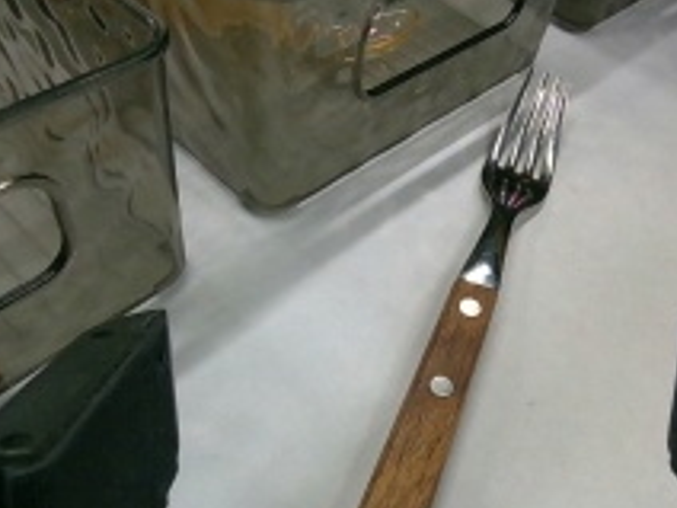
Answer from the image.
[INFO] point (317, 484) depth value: 0.167m
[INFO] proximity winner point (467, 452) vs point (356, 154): point (467, 452)
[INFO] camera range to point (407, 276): 0.213m
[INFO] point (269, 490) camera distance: 0.165m
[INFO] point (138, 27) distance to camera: 0.156m
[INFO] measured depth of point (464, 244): 0.224m
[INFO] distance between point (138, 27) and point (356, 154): 0.093m
